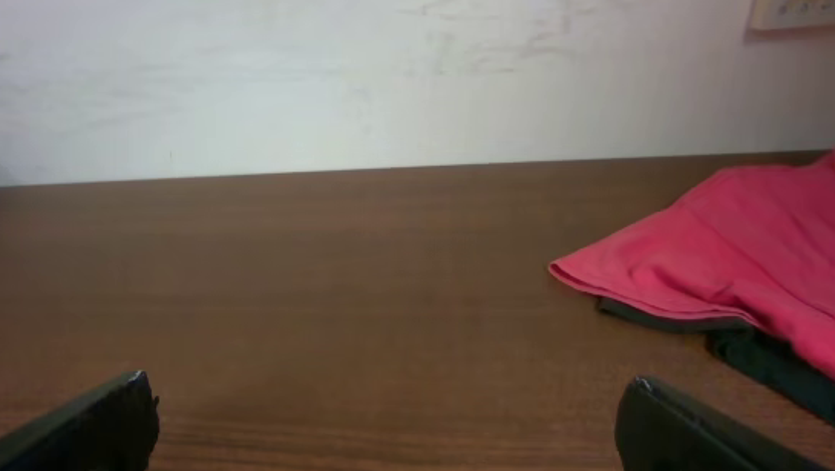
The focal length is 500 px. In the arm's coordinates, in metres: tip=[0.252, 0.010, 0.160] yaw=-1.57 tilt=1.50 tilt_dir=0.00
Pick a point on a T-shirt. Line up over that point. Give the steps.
T-shirt: at (759, 255)
Going straight down, the gripper lands: below the image
Offset right in the image: about 0.268 m
Offset up in the image: about 0.248 m
Image right, in the arm's axes = (cos(yaw), sin(yaw)) = (cos(-1.57), sin(-1.57)) = (0.001, -1.000)
Image up, in the arm's axes = (-sin(yaw), cos(yaw)) = (1.000, 0.001)
Move = offset right * image right + offset up * image up = 0.268 * (0.001, -1.000) + 0.248 * (1.000, 0.001) = (0.248, -0.268) m
New position = tip + move = (0.252, 0.010) + (0.248, -0.268) = (0.500, -0.258) m
Length of the move = sqrt(0.248^2 + (-0.268)^2) = 0.365 m
Already lined up (within 0.02 m)? 0.365 >= 0.02, so no
